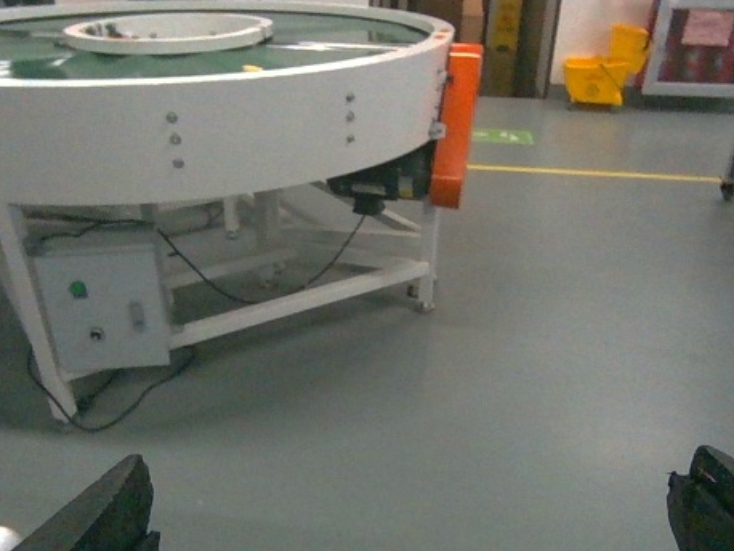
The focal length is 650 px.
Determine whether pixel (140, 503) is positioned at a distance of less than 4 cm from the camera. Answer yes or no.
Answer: No
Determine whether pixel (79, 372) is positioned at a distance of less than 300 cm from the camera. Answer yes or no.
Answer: Yes
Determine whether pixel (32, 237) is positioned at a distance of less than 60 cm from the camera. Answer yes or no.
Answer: No
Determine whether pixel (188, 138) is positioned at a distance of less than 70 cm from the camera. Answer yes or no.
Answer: No
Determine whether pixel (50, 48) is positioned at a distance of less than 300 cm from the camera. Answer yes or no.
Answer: Yes
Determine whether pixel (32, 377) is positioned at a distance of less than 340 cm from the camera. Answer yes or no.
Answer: Yes
